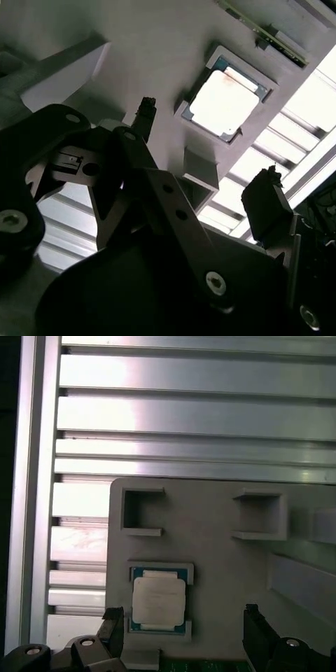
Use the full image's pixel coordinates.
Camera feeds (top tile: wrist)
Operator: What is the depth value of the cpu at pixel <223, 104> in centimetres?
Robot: 21.2
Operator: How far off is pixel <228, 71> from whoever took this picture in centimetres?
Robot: 20.1
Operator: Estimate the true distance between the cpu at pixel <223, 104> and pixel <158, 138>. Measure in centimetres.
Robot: 6.8
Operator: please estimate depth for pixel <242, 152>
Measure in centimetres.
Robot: 25.1
